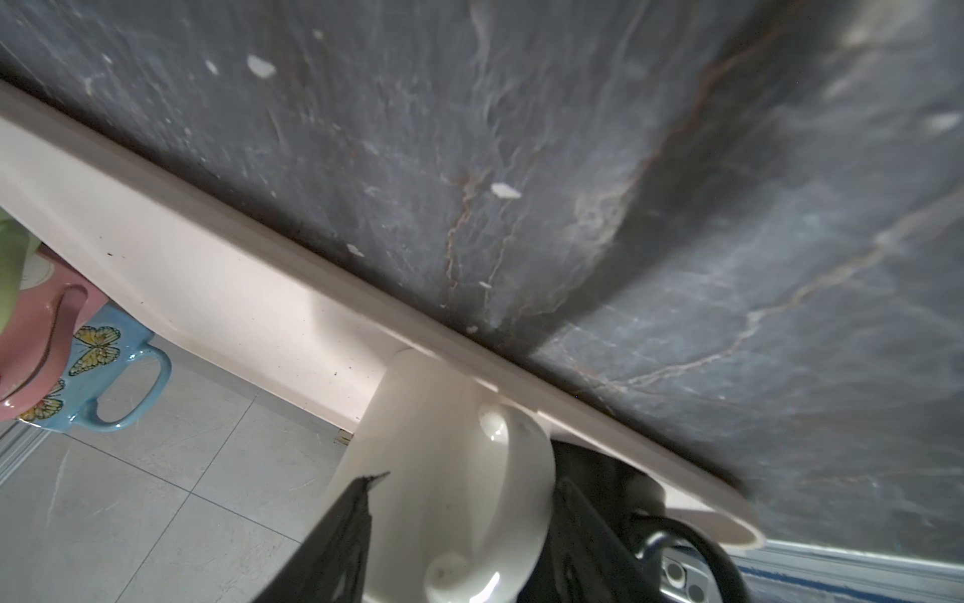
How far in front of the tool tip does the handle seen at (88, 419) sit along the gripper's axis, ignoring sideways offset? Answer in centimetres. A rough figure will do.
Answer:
18
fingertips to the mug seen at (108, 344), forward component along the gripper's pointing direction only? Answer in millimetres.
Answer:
213
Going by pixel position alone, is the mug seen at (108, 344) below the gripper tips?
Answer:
no
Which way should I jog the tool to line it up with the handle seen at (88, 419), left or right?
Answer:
left
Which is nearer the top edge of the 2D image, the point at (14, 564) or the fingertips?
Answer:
the fingertips
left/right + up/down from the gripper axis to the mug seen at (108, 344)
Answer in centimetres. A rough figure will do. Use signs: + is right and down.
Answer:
(-35, 9)
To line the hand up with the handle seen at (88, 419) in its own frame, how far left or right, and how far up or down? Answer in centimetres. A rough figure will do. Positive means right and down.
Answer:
(-37, 15)
